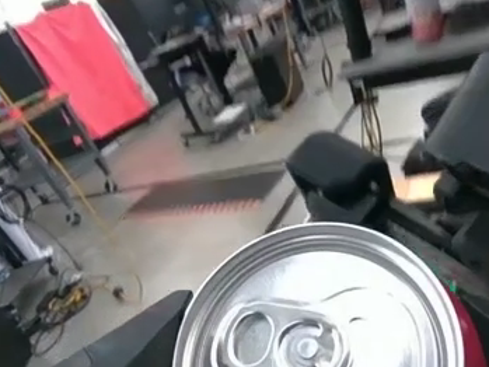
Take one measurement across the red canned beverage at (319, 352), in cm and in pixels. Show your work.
Actual span ≈ 5.8 cm
Endpoints: (175, 352), (481, 352)
Apparent span = 481 - 175 = 306 px
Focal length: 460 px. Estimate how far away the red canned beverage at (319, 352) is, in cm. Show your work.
Depth = focal length * actual span / apparent span = 460 * 5.8 / 306 = 8.7 cm
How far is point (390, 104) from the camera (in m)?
3.446
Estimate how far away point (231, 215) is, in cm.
293.9
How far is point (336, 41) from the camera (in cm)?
529.0
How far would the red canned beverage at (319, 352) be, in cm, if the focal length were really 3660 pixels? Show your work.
Depth = focal length * actual span / apparent span = 3660 * 5.8 / 306 = 69.4 cm
